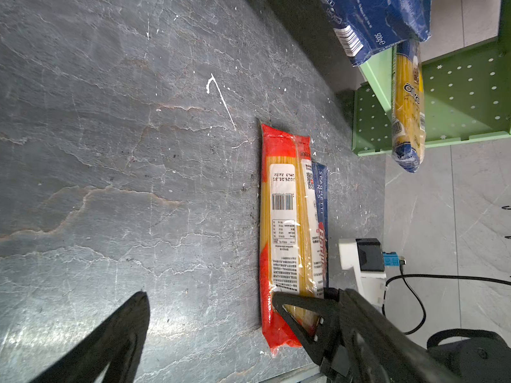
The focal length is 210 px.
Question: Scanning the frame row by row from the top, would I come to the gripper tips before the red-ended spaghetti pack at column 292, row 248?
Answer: No

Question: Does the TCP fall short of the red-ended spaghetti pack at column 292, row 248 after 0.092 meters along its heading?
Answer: Yes

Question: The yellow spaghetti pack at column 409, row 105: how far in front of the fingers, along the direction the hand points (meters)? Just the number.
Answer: 0.303

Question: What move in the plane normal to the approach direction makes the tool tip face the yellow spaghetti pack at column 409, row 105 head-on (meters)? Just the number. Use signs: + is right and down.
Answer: (+0.274, -0.035)

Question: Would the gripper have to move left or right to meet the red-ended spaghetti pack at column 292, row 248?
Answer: right

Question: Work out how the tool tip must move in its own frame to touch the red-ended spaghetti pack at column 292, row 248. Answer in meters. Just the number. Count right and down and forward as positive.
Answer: (+0.065, +0.116, +0.158)

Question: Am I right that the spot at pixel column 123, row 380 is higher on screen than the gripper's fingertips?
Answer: No

